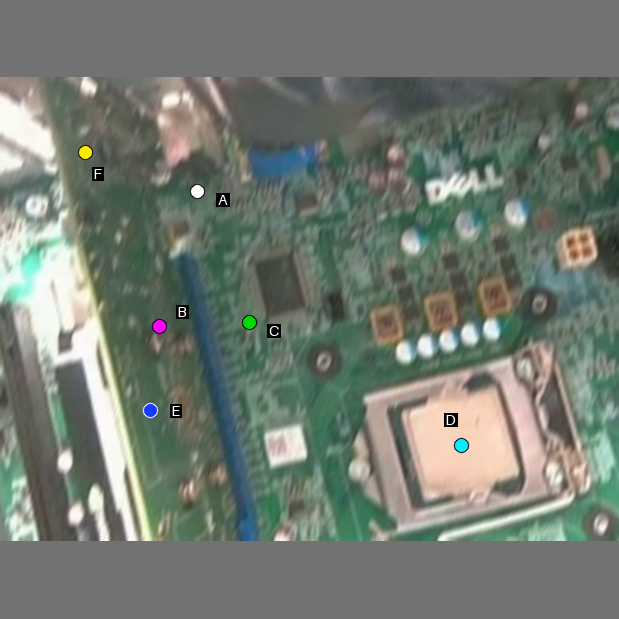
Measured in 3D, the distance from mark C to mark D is 83 mm.
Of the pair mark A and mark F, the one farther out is mark A.
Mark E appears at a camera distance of 183 mm.
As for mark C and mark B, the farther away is mark C.
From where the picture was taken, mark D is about 218 mm away.
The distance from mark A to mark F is 60 mm.
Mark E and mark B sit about 30 mm from each other.
